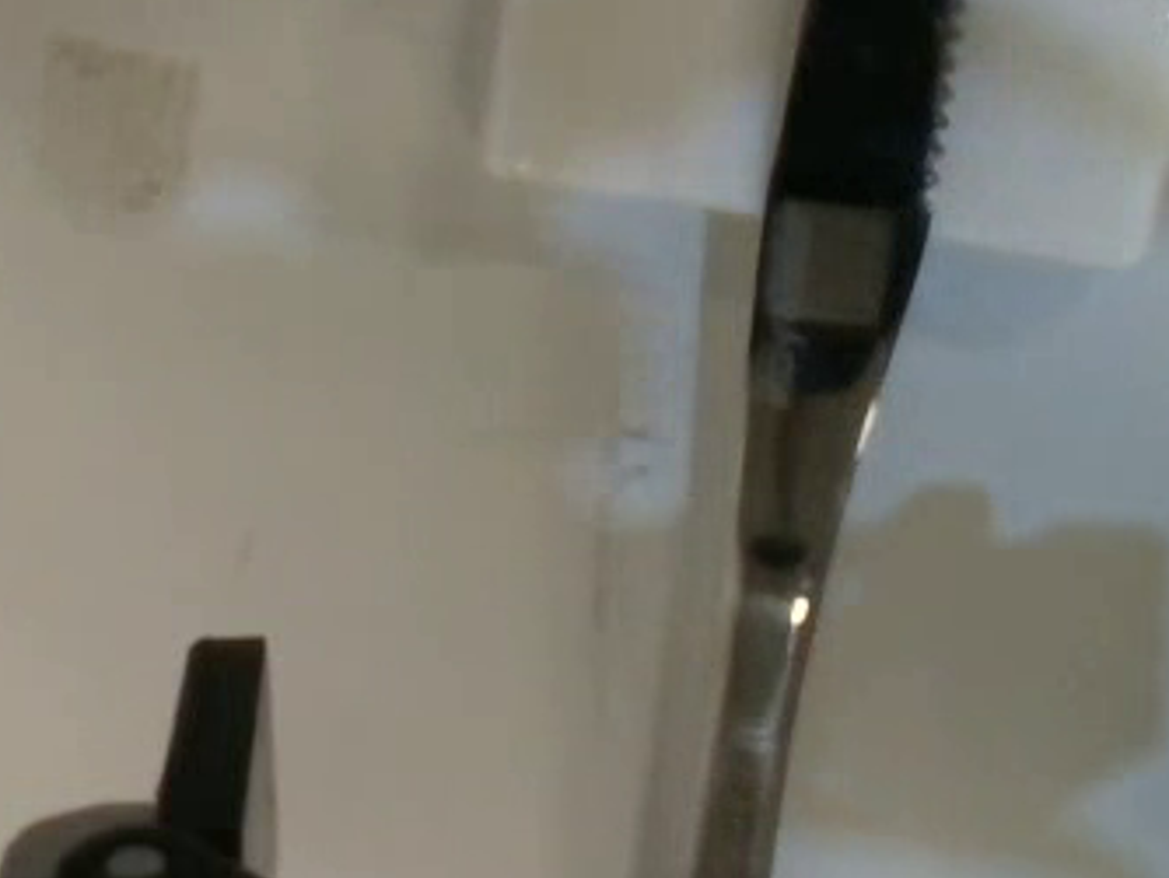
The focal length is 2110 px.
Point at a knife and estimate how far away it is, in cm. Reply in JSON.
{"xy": [838, 365], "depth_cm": 24.7}
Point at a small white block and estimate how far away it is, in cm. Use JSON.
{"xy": [624, 103], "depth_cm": 24.0}
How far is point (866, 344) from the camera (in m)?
0.24
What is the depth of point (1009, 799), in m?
0.26
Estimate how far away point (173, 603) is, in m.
0.27
